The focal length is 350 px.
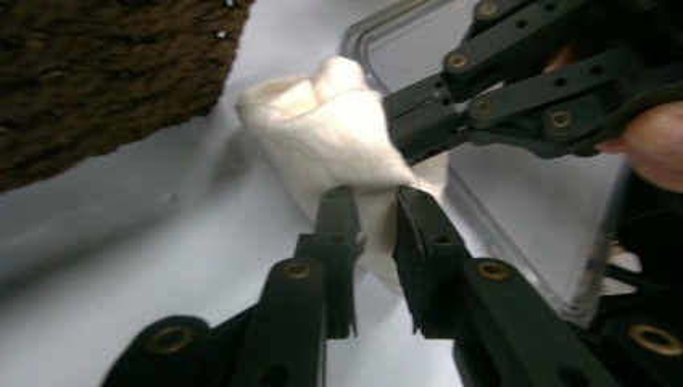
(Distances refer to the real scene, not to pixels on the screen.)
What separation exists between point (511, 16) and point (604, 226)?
0.608 feet

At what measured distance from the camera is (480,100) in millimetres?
113

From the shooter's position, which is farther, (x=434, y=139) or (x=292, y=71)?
(x=292, y=71)

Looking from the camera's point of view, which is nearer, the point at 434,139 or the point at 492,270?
the point at 492,270

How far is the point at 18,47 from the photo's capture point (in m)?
0.063

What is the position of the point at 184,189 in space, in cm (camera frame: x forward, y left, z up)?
(11.8, 5.3, 0.1)

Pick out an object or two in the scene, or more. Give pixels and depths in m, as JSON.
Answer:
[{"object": "cloth", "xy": [329, 136], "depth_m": 0.085}]

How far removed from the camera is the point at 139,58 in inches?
3.29

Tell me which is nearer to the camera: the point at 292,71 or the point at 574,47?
the point at 574,47

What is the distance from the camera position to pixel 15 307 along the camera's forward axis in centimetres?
8.8

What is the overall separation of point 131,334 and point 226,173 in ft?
0.190

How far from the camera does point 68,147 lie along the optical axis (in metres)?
0.092

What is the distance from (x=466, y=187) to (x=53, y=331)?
0.170m

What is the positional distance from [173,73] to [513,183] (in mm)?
183

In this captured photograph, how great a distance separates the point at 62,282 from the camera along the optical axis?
0.309 ft

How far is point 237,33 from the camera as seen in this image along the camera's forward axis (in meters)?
0.098

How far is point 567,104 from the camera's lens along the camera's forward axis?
10.6 centimetres

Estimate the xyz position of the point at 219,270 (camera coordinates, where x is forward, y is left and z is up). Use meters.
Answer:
(0.114, 0.040, -0.025)
